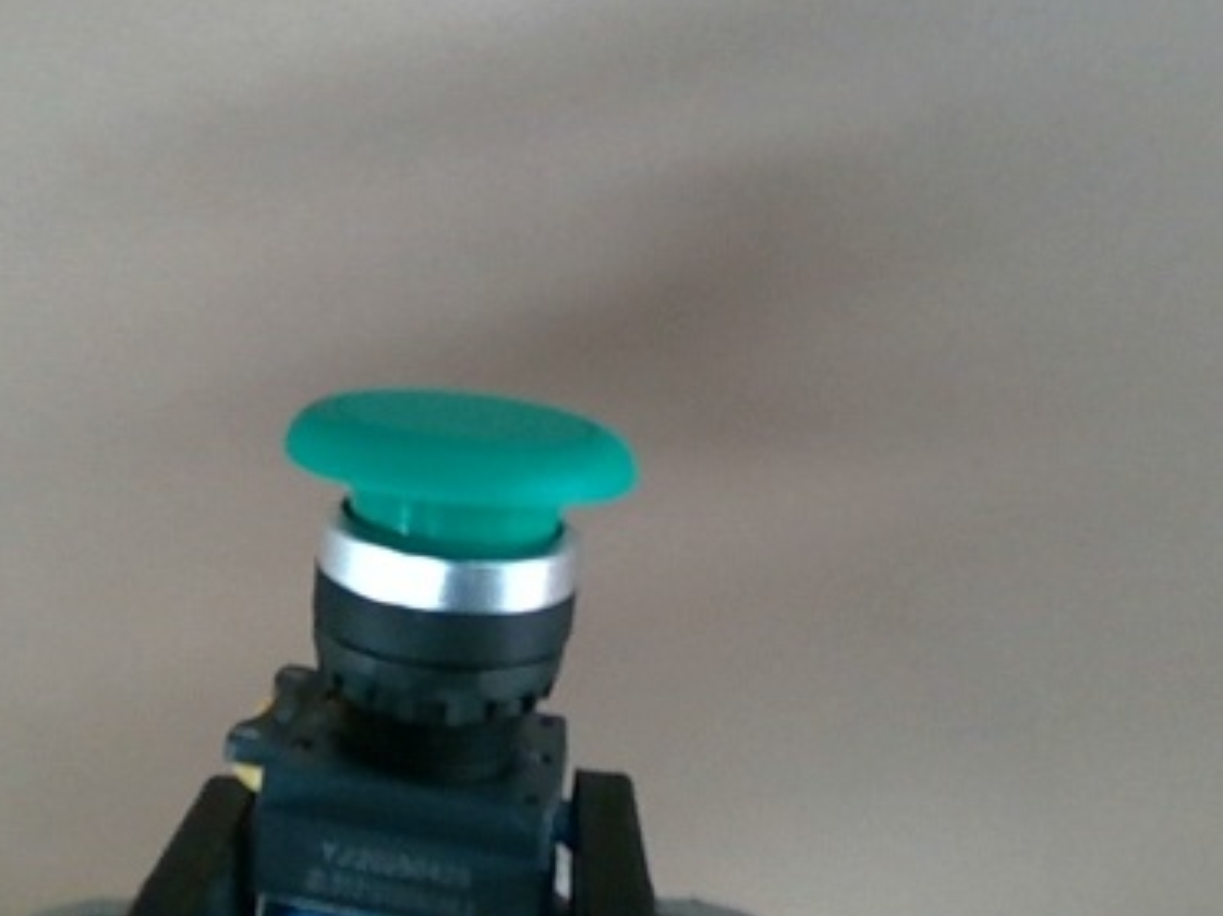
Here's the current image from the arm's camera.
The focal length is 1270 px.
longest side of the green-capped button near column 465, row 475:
3.8cm
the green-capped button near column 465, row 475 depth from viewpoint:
13.6cm
